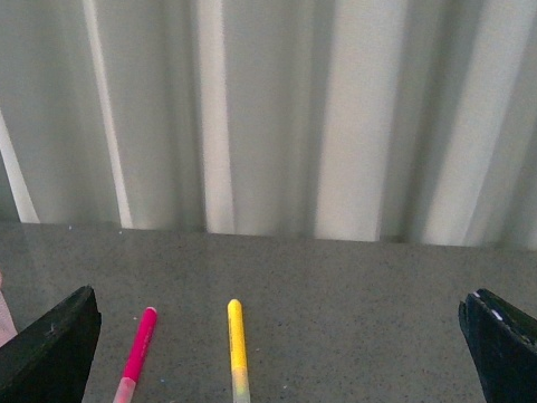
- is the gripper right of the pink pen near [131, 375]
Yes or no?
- yes
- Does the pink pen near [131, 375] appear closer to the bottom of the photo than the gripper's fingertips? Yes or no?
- Yes.
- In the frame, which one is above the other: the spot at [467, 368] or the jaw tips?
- The jaw tips appear above the spot at [467, 368] in the frame.
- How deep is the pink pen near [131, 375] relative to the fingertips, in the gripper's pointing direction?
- It's 20.7 centimetres.
